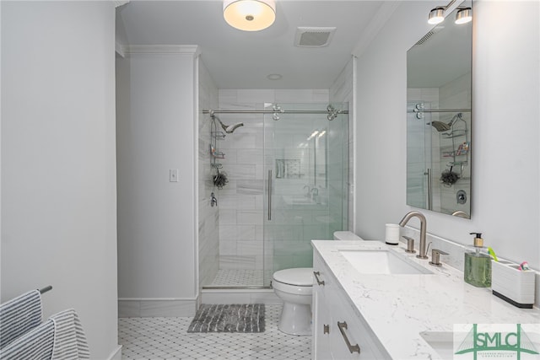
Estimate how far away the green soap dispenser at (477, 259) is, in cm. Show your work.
Endpoints: (479, 232), (477, 287)
Physical size ≈ 18.7 cm
Size in pixels = √((479 − 477)² + (287 − 232)²) = 55 px
Focal length ≈ 310 px
Distance from the camera = focal length × physical size / size in pixels = 310 × 18.7 / 55 = 105.4 cm
